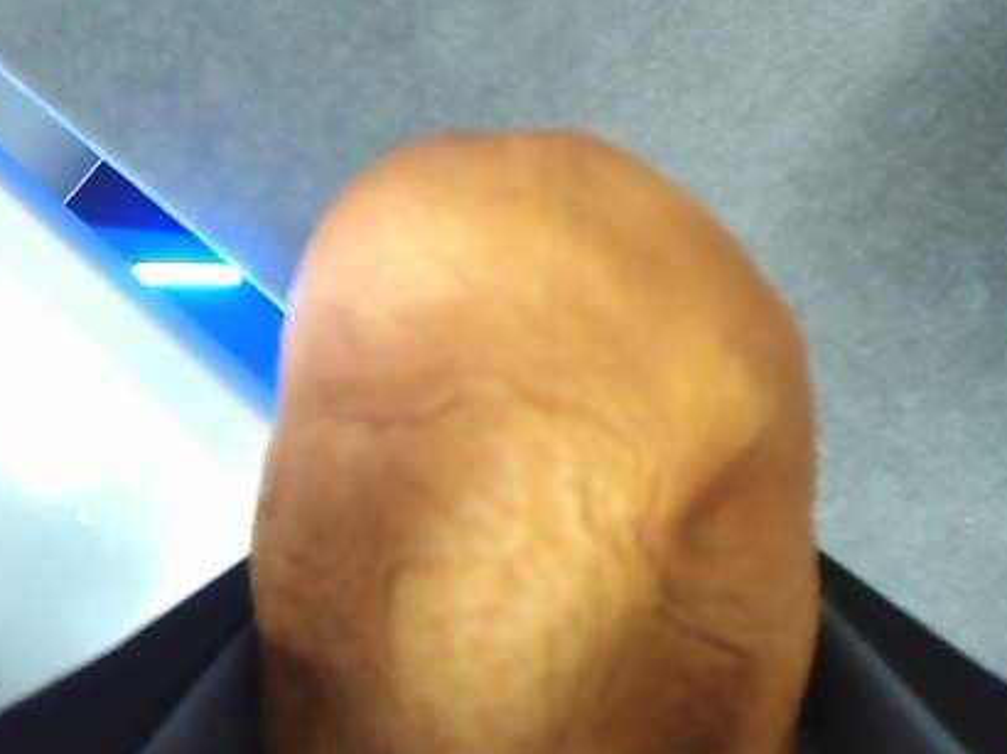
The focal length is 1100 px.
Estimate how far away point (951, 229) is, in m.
0.29
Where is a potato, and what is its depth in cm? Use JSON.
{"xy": [534, 541], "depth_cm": 8.5}
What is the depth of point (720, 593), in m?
0.09
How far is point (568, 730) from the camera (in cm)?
8.6
